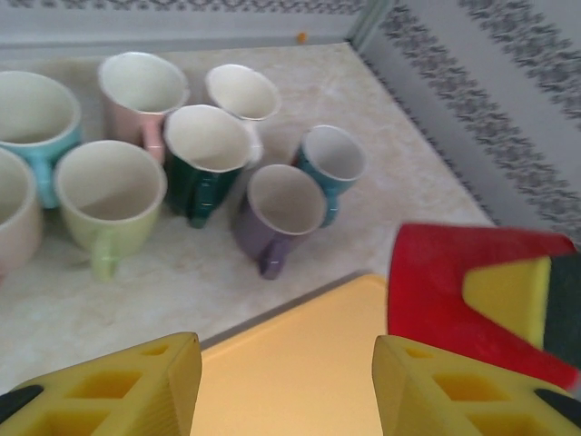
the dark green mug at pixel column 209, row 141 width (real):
7 centimeters
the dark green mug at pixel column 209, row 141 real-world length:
11 centimeters
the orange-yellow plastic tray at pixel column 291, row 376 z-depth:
37 centimeters
